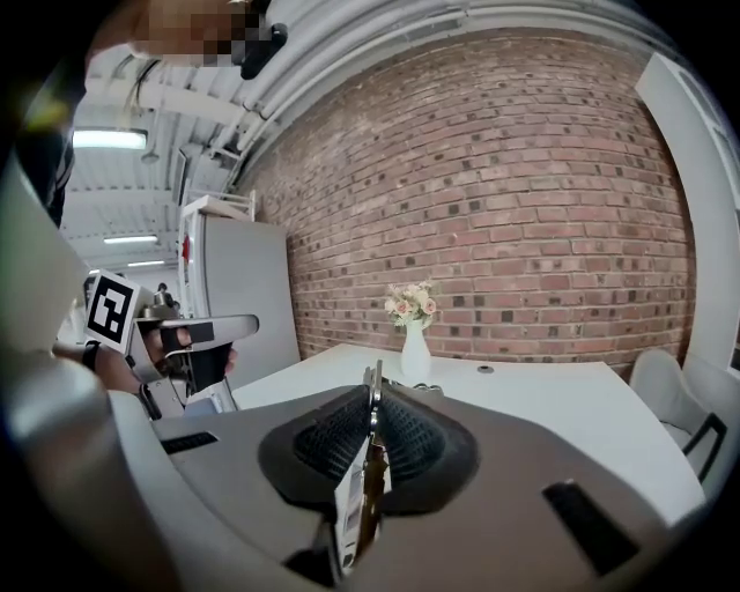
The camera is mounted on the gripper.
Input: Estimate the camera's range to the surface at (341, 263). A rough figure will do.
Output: About 936 millimeters.
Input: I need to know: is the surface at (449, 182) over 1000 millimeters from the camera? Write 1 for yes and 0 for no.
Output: 0
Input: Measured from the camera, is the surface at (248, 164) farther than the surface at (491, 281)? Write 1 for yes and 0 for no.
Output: 1
